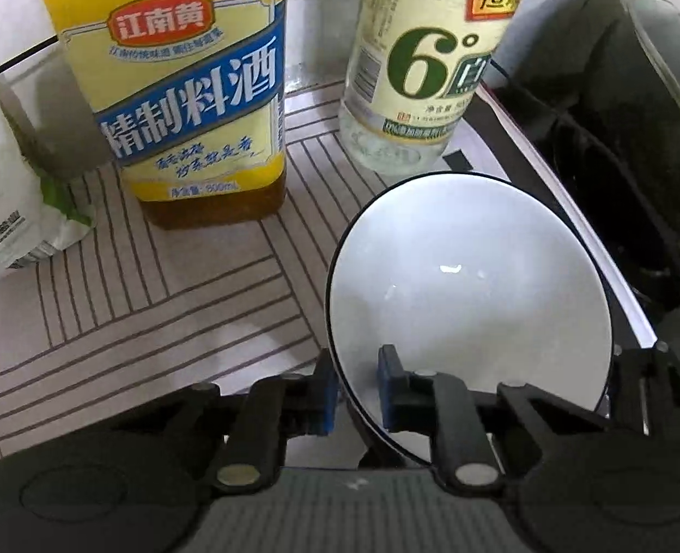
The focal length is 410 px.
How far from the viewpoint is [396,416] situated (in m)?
0.098

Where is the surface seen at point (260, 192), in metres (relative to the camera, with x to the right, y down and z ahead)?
(-0.036, -0.037, 0.177)

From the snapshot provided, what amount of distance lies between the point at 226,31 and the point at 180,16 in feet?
0.048

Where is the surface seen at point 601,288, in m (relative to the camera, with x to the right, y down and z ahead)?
(0.105, 0.005, 0.141)

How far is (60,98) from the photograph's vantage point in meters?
0.153

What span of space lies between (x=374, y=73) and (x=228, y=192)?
0.265 ft

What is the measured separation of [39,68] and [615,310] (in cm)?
33.7

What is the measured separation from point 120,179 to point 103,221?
1.06 inches

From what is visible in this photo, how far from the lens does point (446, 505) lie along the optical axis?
5.5 cm

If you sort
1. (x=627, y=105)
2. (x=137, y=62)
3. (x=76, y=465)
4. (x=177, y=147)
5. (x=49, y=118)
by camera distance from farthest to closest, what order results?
(x=627, y=105) > (x=49, y=118) > (x=177, y=147) > (x=137, y=62) > (x=76, y=465)

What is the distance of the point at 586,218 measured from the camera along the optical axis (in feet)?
0.750

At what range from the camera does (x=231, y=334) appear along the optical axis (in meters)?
0.181

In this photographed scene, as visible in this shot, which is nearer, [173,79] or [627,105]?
[173,79]

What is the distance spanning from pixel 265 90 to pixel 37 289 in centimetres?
16.2

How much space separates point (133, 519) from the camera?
0.048m

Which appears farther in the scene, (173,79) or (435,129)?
(435,129)

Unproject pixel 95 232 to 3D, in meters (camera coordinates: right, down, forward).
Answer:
(-0.131, -0.023, 0.190)

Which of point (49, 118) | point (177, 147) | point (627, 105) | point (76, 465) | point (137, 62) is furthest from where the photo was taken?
point (627, 105)

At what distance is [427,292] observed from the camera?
0.568 feet

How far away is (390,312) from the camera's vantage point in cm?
16.8

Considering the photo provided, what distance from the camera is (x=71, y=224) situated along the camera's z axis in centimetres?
17.7

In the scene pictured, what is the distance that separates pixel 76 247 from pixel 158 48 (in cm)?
13.7

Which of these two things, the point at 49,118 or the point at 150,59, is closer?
the point at 150,59
